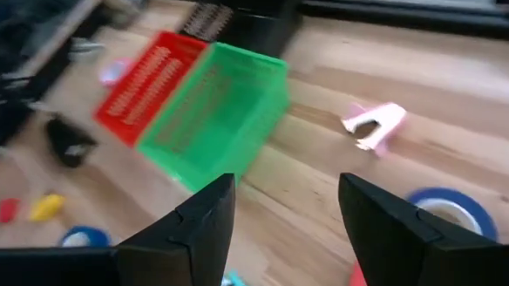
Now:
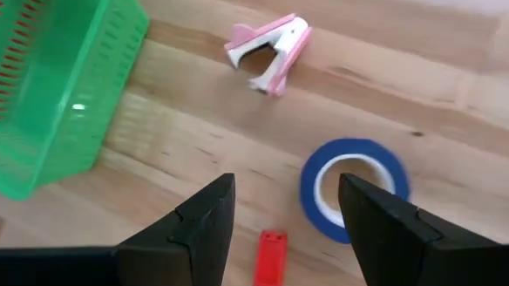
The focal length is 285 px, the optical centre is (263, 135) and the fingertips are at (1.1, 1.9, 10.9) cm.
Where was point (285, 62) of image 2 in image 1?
[387, 132]
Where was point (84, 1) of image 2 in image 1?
[251, 88]
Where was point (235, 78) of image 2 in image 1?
[345, 142]
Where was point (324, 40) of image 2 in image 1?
[418, 122]
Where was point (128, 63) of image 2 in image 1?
[271, 126]
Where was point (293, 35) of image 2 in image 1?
[393, 115]
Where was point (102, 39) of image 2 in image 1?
[266, 108]
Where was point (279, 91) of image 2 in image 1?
[380, 153]
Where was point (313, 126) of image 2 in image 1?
[408, 183]
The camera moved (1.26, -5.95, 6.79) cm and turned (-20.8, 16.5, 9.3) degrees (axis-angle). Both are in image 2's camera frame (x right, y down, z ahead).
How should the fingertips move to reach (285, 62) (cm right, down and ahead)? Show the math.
Same point in image 1: (387, 132)
Lens distortion: small
Without the rotation = (387, 132) rotated by (20.8, -16.5, -9.3) degrees = (293, 14)
Parallax in y = 14 - 62 = -48 px
Pixels from centre = 14 - 135 = -121 px
Depth = (focal length * move down - pixels from centre * move ahead) / parallax = (285 * (-5.95) - (-121) * 6.79) / (-48) = (-1695.75 - (-821.59)) / (-48) = -874.16 / (-48) = 18.2 cm
Right of the camera = (x - centre x) * depth / focal length = (285 - 263) * 18.2 / 285 = 1.4 cm
Down from the camera = (y - centre y) * depth / focal length = (62 - 135) * 18.2 / 285 = -4.7 cm
From the fingertips = (right, down, depth) - fingertips = (1.4, -4.7, 18.2) - (1.1, 1.9, 10.9) = (0.3, -6.6, 7.3) cm
If I closed now, would that point be between the fingertips? no
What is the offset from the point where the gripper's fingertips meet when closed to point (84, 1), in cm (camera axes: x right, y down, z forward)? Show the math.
Same point in image 1: (251, 88)
Lens distortion: small
Without the rotation = (251, 88) rotated by (20.8, -16.5, -9.3) degrees = (137, -27)
Parallax in x = 137 - 84 = 53 px
Pixels from centre = 137 - 263 = -126 px
Depth = (focal length * move right - pixels from centre * move ahead) / parallax = (285 * 1.26 - (-126) * 6.79) / 53 = (359.1 - (-855.54)) / 53 = 1214.64 / 53 = 22.9 cm
Right of the camera: about -14.6 cm
Down from the camera: about -11.0 cm
From the fingertips = (right, down, depth) - fingertips = (-14.6, -11.0, 22.9) - (1.1, 1.9, 10.9) = (-15.7, -12.9, 12.0) cm
If I closed now, would that point be between the fingertips? no
